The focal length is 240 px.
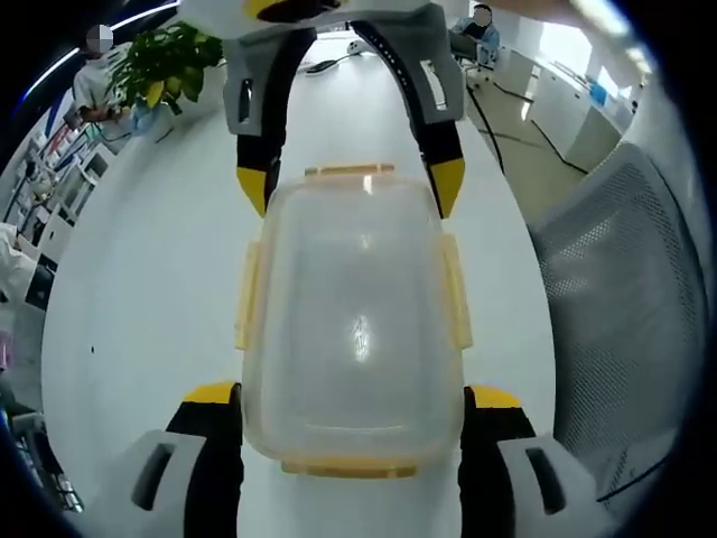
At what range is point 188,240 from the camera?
8.95 inches

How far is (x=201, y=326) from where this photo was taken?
18.4 cm

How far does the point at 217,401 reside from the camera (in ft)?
0.255

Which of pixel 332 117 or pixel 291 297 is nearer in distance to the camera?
pixel 291 297

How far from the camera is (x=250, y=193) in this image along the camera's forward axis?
0.133 meters

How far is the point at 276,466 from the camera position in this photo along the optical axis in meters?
0.134

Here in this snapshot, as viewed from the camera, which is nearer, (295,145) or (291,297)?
(291,297)

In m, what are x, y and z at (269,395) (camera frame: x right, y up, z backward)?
(-0.052, -0.072, -0.126)

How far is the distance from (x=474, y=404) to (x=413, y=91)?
14.4 centimetres

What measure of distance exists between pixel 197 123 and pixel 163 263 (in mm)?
409

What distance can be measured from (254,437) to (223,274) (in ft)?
0.503

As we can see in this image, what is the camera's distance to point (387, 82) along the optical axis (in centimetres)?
36.3

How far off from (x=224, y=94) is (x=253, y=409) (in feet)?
0.587

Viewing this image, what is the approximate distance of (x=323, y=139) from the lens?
0.909ft

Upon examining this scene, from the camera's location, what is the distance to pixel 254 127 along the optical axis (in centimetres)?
9.9

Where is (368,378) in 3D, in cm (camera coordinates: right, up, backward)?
(0.8, -5.9, -13.1)

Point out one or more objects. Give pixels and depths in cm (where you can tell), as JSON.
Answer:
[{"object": "table", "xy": [134, 258]}, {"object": "container", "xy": [351, 325], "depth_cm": 14.7}]

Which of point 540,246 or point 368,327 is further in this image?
point 540,246
